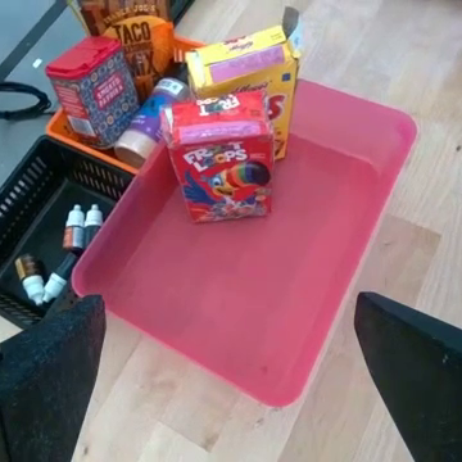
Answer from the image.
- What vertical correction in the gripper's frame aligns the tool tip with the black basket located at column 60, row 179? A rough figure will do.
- Down 0.03 m.
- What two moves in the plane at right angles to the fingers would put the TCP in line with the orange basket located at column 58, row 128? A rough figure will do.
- Left 0.13 m; up 0.02 m.
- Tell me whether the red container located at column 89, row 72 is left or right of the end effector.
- Left.
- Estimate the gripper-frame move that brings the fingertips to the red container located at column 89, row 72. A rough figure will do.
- Left 0.09 m; up 0.07 m; forward 0.28 m.
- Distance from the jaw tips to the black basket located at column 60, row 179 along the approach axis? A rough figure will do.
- 0.32 m.
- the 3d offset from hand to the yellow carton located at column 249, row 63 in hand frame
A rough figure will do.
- Right 0.03 m; up 0.07 m; forward 0.22 m.
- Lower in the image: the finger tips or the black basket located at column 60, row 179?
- The finger tips.
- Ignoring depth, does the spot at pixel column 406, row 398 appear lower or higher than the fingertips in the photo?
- Lower.
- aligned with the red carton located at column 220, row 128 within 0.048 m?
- Yep.
